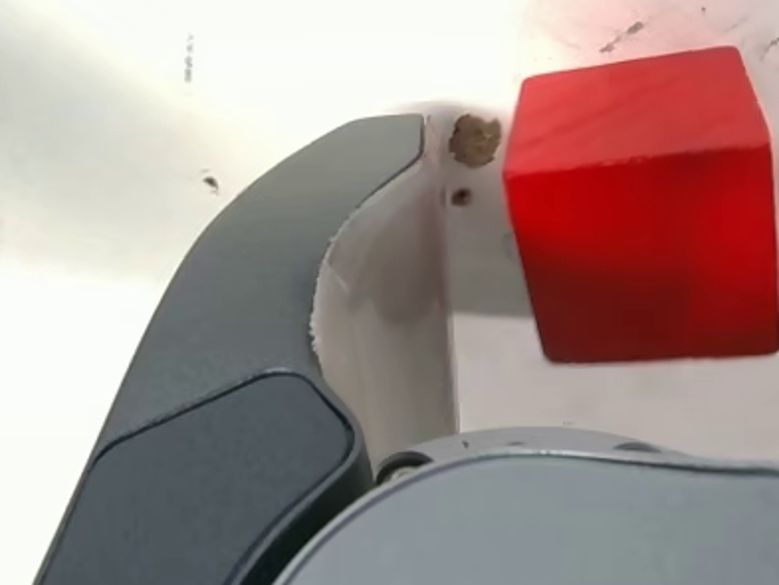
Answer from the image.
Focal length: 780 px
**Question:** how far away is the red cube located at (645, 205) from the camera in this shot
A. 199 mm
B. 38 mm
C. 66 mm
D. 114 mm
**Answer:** D

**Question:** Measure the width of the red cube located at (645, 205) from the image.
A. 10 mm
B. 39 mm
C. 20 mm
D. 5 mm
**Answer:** B

